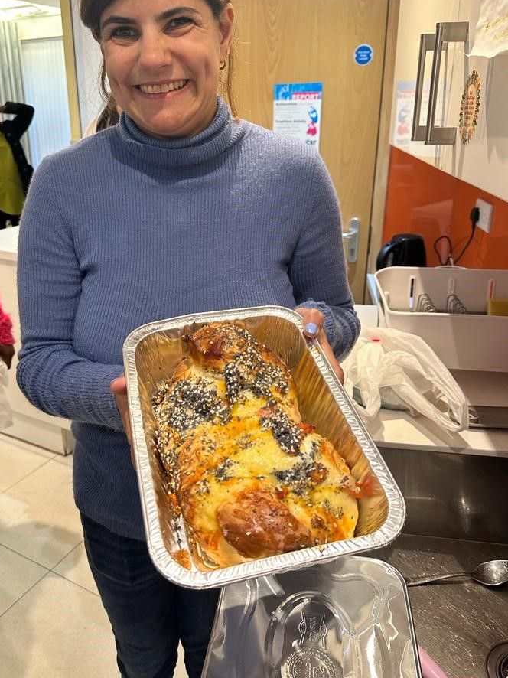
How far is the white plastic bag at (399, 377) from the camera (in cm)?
119.9
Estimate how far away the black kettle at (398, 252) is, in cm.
194.7
